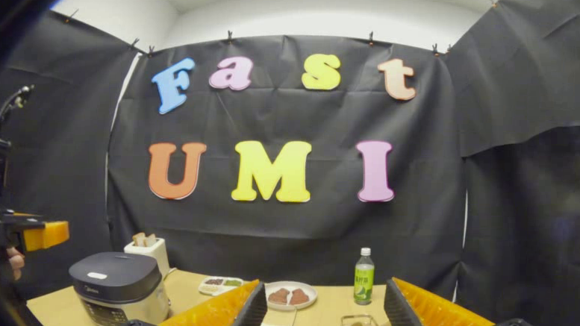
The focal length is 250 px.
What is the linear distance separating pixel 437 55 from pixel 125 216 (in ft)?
6.408

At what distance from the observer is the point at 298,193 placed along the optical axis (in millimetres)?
1025

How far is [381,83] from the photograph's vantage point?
1086 mm

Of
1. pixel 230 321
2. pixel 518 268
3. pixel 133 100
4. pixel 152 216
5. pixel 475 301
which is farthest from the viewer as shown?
pixel 133 100

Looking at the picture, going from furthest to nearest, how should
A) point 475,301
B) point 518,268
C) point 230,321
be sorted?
1. point 475,301
2. point 518,268
3. point 230,321

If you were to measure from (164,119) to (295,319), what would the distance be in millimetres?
1150

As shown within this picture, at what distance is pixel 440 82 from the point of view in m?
1.017

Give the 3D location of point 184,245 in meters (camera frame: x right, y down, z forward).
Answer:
(-0.506, 0.412, 0.977)

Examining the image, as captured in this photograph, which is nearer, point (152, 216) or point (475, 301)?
point (475, 301)

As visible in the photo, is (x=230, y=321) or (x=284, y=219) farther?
(x=284, y=219)

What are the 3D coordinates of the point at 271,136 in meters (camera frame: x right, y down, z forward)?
(-0.086, -0.139, 1.091)

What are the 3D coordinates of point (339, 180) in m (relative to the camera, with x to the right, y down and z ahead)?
(0.211, 0.086, 1.014)

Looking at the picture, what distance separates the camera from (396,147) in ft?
3.261

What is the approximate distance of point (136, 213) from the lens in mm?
985

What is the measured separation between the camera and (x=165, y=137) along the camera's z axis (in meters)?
1.088

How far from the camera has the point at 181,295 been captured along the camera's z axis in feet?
2.093

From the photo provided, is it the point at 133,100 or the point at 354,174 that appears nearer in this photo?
the point at 354,174

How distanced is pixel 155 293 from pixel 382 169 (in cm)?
97.0

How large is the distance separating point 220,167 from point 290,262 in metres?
0.573

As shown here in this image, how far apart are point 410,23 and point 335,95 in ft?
2.799

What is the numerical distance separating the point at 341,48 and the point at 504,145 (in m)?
0.954

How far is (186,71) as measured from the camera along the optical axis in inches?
45.21

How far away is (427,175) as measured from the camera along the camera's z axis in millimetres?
954
